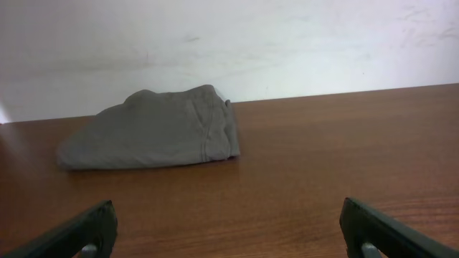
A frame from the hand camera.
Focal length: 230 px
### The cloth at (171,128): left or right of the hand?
Left.

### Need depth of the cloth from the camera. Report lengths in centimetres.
About 46.1 centimetres.

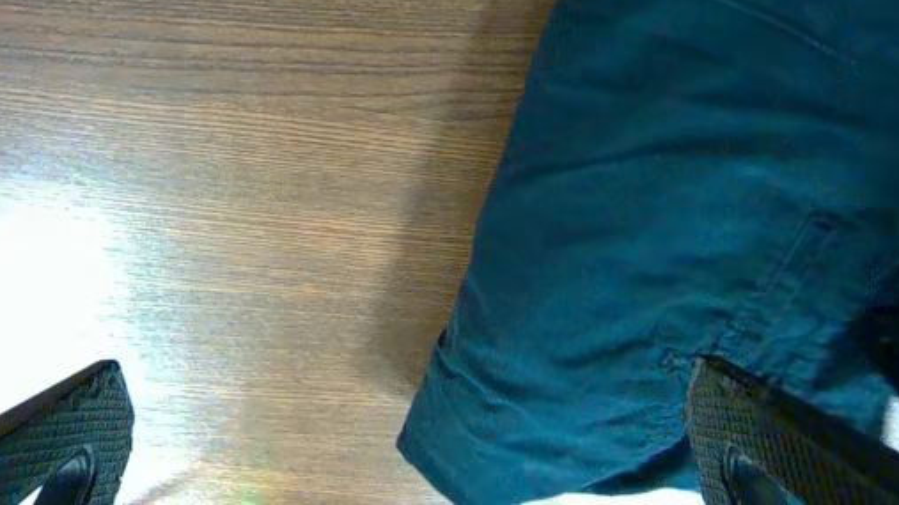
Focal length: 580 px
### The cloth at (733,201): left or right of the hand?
Right.

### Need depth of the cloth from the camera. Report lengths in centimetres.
About 23.7 centimetres.

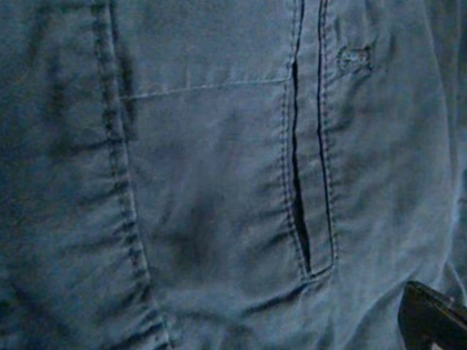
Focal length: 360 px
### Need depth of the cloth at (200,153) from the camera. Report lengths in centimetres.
About 10.1 centimetres.

